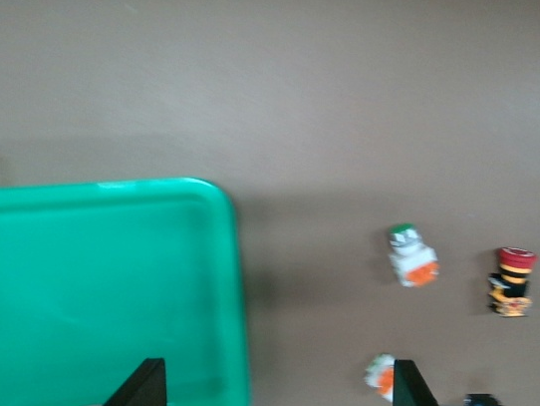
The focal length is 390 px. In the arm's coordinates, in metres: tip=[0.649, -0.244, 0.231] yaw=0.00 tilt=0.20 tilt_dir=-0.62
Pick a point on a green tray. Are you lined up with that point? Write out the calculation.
Green tray: pixel (108, 276)
Where the gripper would land: (256, 237)
Gap right in the picture ≈ -0.145 m
Gap up in the picture ≈ -0.030 m
Picture right, in the arm's axes = (cos(yaw), sin(yaw)) = (cos(0.00), sin(0.00)) = (1.000, 0.000)
Picture up, in the arm's axes = (-sin(yaw), cos(yaw)) = (0.000, 1.000)
Move = gap right × picture right + gap up × picture up = -0.145 × (1.000, 0.000) + (-0.030) × (0.000, 1.000) = (-0.145, -0.030) m
New position = tip + move = (0.649, -0.244) + (-0.145, -0.030) = (0.504, -0.274) m
Length of the move = √((-0.145)² + (-0.030)²) = 0.148 m
Lined up (within 0.02 m)? 0.148 ≥ 0.02, so no
